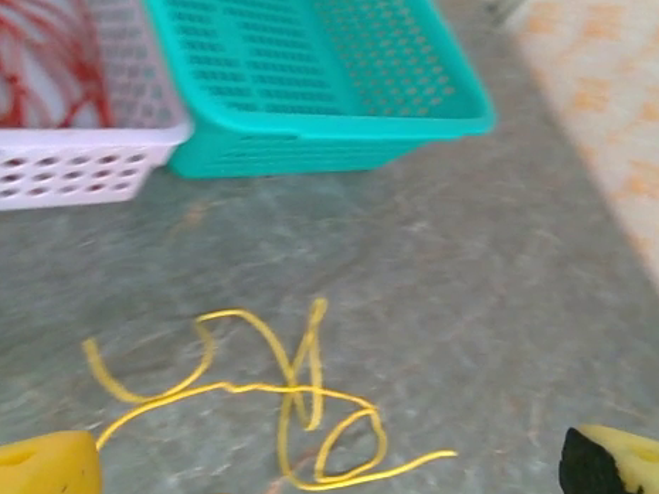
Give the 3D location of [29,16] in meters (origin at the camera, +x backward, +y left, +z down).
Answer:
(-0.358, 0.196, -0.151)

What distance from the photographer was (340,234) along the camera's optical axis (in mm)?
431

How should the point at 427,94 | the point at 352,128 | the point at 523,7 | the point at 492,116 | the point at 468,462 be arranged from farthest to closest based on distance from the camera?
1. the point at 523,7
2. the point at 427,94
3. the point at 492,116
4. the point at 468,462
5. the point at 352,128

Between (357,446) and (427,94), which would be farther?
(427,94)

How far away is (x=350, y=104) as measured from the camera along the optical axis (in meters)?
0.506

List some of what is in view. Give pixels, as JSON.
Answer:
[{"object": "yellow cable", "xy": [299, 398]}]

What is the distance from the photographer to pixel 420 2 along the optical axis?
459mm

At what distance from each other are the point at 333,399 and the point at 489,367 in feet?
0.515

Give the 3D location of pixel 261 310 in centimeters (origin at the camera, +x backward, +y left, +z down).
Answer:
(-35.9, 4.4, 4.1)

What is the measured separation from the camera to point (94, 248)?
31.8 cm

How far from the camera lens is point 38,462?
0.256 feet

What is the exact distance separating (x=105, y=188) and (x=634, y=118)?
2.248 feet

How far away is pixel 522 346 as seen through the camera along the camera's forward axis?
0.484 metres

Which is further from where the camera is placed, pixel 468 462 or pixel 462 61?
pixel 462 61

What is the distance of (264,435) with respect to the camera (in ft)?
1.049

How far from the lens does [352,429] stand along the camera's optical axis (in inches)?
13.89

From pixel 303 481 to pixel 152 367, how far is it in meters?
0.109

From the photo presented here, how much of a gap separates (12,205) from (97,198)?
45 mm
